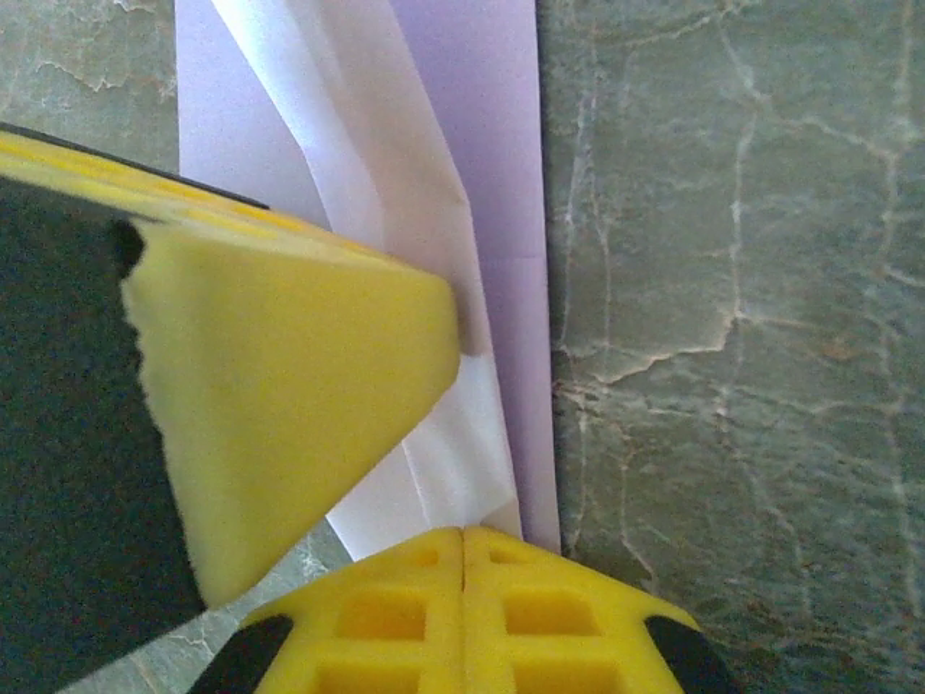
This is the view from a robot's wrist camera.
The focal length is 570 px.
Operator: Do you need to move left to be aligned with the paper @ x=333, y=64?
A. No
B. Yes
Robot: B.
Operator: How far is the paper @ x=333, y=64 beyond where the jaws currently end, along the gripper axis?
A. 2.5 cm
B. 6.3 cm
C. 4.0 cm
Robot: C.
